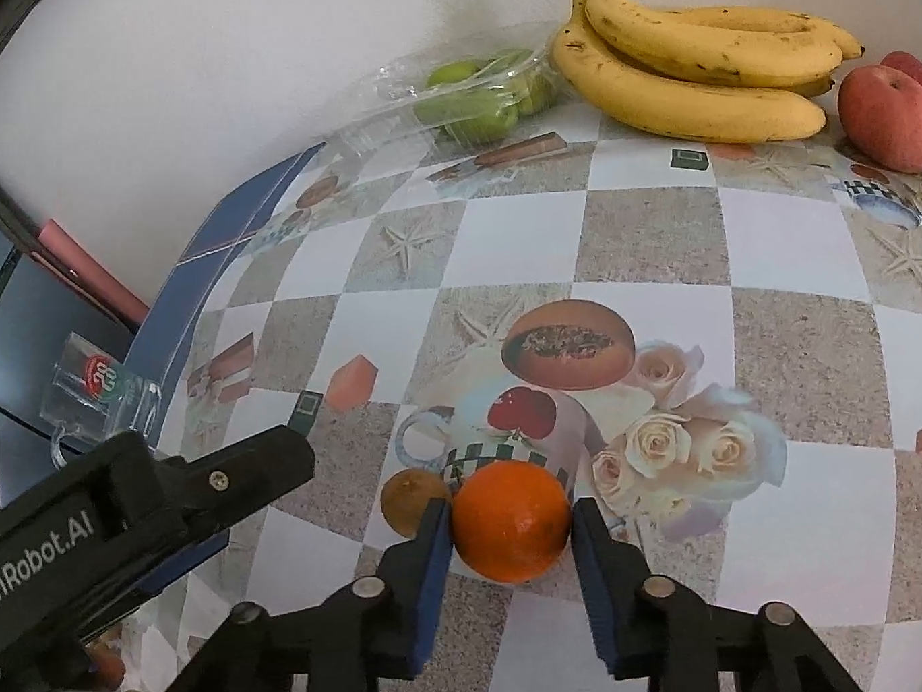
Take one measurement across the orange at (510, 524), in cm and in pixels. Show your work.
True size ≈ 3.6 cm
Endpoints: (504, 582), (517, 460)
Size in pixels = √((517 − 504)² + (582 − 460)²) = 123 px
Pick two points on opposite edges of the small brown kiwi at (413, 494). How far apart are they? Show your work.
True size ≈ 2.4 cm
Endpoints: (387, 522), (435, 473)
Size in pixels = √((435 − 387)² + (522 − 473)²) = 69 px
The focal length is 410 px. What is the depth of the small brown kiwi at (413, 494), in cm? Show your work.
Distance from the camera = focal length × true size / size in pixels = 410 × 2.4 / 69 = 14.3 cm
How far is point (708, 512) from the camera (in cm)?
11.9
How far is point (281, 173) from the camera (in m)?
0.392
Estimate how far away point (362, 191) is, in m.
0.273
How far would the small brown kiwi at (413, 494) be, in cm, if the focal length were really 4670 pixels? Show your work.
Distance from the camera = focal length × true size / size in pixels = 4670 × 2.4 / 69 = 162.4 cm
